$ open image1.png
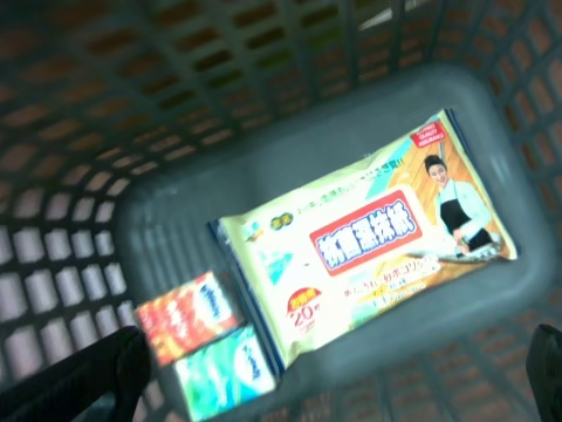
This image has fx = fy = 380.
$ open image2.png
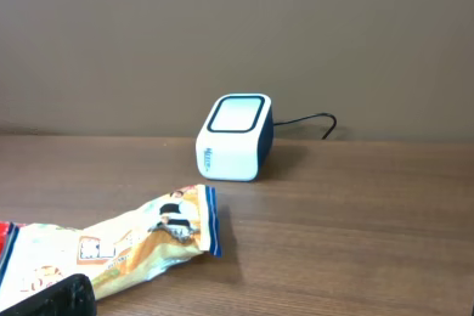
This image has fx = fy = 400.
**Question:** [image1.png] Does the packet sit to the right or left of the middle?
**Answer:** left

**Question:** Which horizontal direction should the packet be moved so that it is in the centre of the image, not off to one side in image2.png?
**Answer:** right

